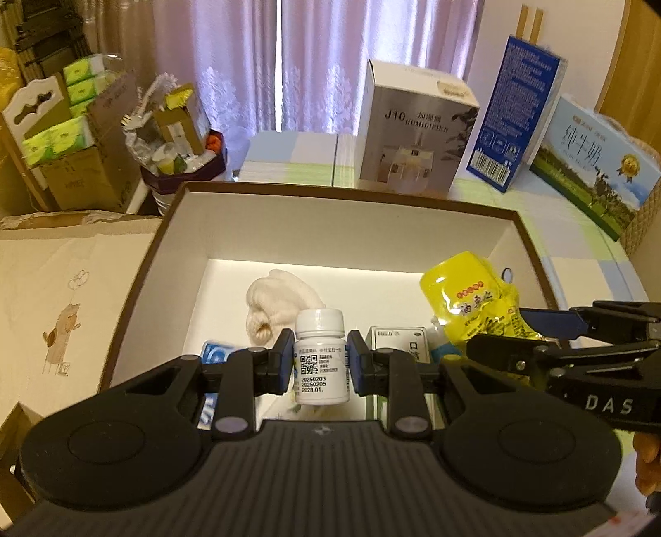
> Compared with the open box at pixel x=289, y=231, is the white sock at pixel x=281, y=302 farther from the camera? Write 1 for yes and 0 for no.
0
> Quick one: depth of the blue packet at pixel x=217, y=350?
9.4 inches
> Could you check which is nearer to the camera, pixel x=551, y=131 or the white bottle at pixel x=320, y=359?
the white bottle at pixel x=320, y=359
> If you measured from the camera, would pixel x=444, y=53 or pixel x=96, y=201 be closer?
pixel x=96, y=201
